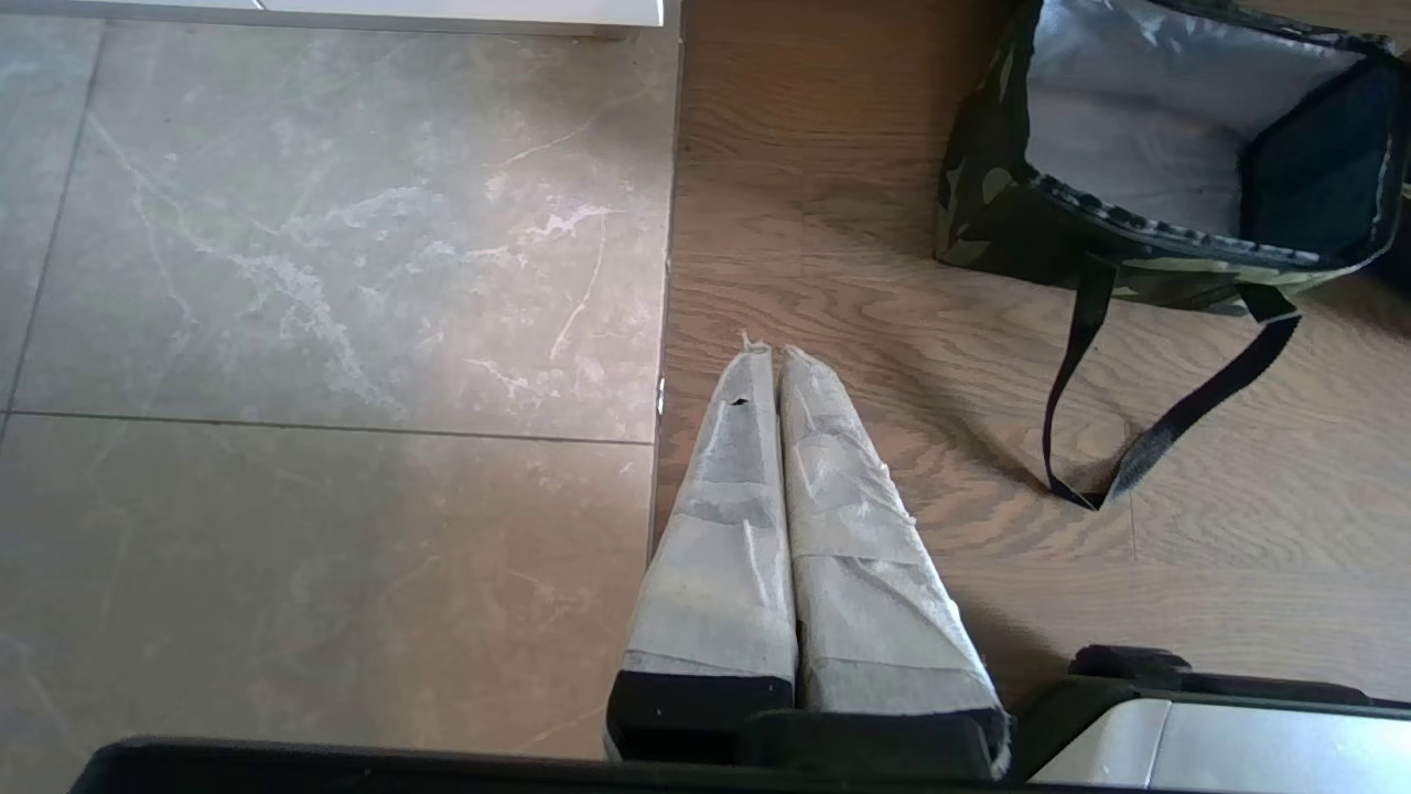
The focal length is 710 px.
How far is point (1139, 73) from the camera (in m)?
0.646
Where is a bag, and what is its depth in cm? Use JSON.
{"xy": [1173, 174], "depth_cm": 70.1}
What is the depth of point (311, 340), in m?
0.671
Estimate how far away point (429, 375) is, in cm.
66.4
